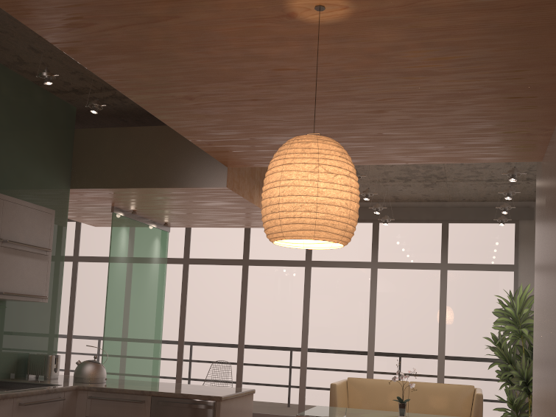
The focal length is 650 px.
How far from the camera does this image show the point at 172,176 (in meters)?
5.91

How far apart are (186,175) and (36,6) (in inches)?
113

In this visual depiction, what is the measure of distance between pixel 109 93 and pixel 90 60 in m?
2.31

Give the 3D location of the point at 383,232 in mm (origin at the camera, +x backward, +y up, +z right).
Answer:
(-9710, -359, 1579)

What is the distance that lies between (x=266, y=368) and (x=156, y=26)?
7.41m

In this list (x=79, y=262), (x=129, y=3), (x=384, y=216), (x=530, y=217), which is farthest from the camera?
(x=79, y=262)

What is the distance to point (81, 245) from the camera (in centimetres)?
1116

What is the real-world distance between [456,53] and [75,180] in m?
4.06

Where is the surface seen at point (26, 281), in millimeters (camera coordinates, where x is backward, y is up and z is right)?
(-4969, -559, -1909)

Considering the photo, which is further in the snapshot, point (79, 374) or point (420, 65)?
point (79, 374)

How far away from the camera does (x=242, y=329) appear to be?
32.9ft

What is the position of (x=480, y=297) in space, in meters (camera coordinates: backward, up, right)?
(-9.12, -1.26, 2.89)

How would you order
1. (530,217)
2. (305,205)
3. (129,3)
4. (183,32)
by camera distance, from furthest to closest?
1. (530,217)
2. (183,32)
3. (129,3)
4. (305,205)

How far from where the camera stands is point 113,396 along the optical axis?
4.89 m

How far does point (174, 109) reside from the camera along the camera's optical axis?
433cm

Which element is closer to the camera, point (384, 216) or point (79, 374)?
point (79, 374)

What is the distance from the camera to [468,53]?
3.25 metres

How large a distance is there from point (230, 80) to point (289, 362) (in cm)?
669

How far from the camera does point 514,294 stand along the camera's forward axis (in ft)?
29.5

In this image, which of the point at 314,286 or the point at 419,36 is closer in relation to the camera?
the point at 419,36

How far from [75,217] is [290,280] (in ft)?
11.5

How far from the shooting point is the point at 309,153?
2.60 metres

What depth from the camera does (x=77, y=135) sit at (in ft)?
20.6
